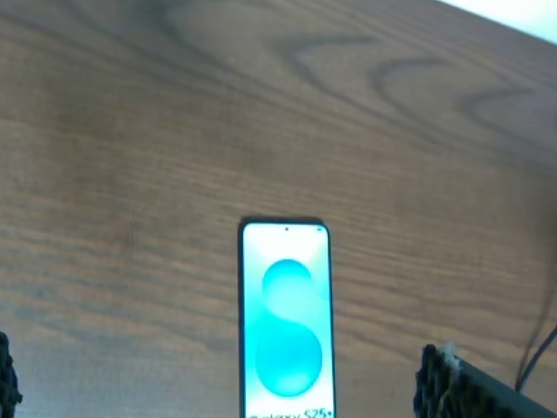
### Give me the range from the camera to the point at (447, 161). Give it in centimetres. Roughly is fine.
45 centimetres

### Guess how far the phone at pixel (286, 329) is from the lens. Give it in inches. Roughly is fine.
13 inches

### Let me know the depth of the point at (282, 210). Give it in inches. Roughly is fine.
14 inches

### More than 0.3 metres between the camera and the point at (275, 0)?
yes

